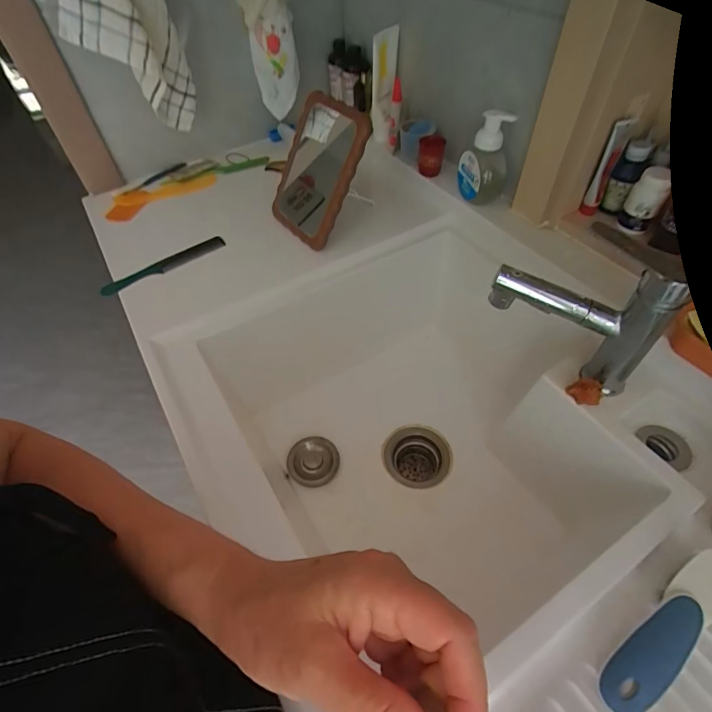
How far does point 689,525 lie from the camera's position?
0.434 metres

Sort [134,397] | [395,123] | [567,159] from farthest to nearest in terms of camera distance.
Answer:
[134,397], [395,123], [567,159]

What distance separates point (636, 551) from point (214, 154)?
993 mm

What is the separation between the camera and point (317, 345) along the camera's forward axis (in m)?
0.705

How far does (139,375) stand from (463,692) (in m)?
1.949

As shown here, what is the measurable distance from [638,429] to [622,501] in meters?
0.133

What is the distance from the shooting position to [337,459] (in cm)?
68.0

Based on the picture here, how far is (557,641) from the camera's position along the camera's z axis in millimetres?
372

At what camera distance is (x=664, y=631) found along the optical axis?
350mm

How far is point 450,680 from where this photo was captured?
16.0 cm

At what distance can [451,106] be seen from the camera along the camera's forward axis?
0.796 metres

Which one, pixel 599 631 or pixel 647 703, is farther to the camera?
pixel 599 631

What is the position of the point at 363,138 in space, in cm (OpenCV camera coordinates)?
(1.1, -31.0, 59.6)

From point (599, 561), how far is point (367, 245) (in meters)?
0.538

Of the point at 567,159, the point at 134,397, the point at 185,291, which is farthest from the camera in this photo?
the point at 134,397

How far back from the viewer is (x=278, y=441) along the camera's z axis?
0.796 metres

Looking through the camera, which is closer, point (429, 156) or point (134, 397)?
point (429, 156)

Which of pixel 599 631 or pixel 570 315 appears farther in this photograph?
pixel 570 315

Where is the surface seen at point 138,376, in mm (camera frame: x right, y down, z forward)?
(-953, 89, 1832)

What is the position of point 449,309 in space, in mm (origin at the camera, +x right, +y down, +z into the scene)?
(157, -78, 702)

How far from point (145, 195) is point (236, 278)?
317mm

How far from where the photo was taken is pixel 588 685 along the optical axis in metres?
0.350

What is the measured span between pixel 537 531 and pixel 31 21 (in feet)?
3.612
